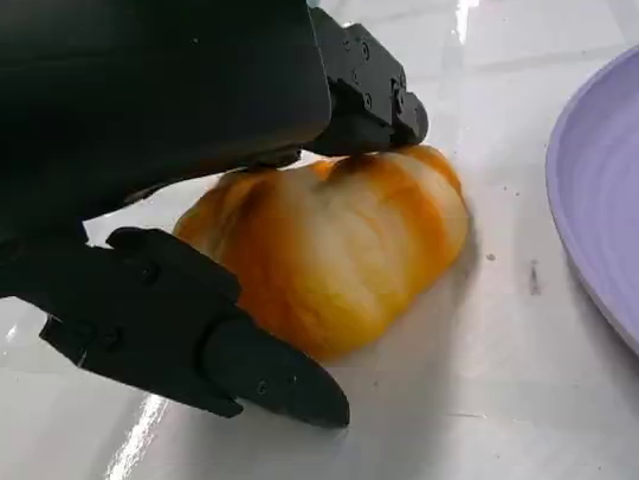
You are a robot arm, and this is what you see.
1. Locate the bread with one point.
(333, 248)
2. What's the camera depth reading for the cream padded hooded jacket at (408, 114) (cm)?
I don't see a cream padded hooded jacket.
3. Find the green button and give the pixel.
This photo doesn't show any green button.
